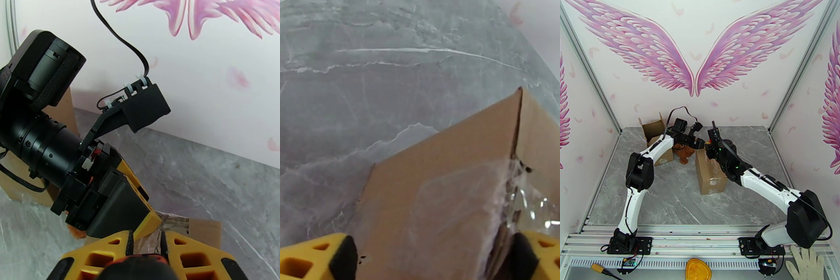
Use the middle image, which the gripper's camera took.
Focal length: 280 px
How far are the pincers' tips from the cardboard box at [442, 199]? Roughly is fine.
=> approx. 3 cm
